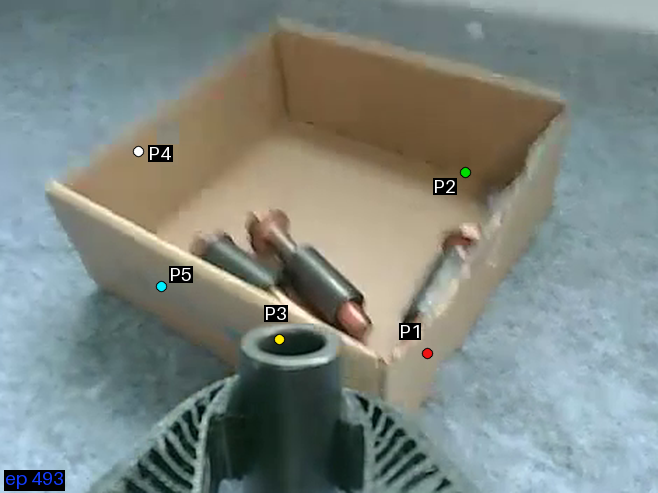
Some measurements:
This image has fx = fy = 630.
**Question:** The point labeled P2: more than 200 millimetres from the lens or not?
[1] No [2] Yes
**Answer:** 2

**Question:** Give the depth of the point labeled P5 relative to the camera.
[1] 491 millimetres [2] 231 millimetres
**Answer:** 2

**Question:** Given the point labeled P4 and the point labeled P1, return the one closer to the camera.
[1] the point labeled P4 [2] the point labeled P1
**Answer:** 2

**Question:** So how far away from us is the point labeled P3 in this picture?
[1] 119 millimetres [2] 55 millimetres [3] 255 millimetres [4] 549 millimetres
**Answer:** 1

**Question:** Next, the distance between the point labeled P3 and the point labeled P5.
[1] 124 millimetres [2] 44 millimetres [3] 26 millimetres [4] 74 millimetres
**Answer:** 1

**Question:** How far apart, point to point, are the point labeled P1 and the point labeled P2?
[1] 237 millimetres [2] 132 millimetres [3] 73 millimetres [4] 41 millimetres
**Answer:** 2

